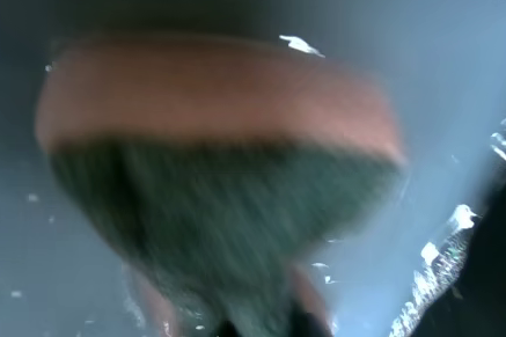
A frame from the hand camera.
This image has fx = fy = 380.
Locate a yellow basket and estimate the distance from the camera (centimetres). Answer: Not in the image.
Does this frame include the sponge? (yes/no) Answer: Yes.
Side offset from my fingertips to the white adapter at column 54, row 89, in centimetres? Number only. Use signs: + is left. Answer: Can't see any white adapter.
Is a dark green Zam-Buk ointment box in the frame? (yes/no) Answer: No.
